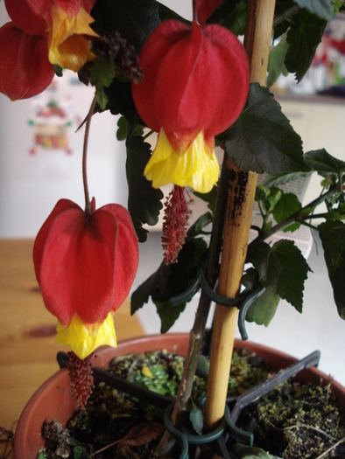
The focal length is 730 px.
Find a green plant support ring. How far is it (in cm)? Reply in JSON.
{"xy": [207, 436], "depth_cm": 32.6}
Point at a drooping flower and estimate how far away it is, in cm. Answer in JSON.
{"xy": [190, 99], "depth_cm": 22.0}
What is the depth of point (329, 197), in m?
0.33
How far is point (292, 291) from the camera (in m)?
0.30
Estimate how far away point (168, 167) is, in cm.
22.6
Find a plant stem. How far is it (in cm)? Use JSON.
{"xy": [200, 308], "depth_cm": 32.7}
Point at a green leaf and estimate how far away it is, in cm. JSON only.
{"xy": [141, 188], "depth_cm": 26.9}
